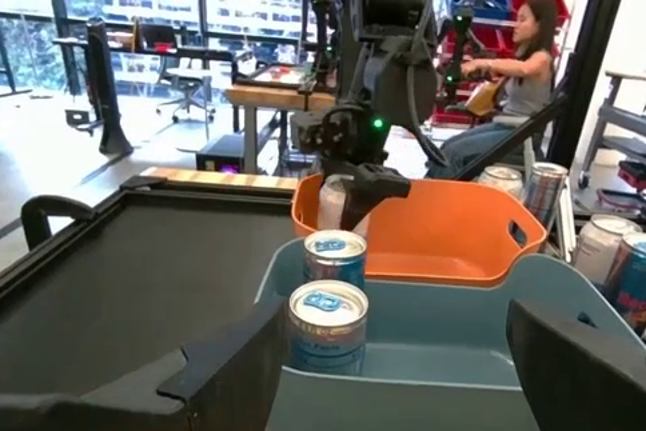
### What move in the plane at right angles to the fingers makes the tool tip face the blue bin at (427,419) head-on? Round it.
Right by 1 inch / down by 6 inches

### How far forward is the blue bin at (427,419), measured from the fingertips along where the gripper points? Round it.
Roughly 5 inches

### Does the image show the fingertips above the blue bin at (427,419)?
Yes

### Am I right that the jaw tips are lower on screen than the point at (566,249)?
Yes

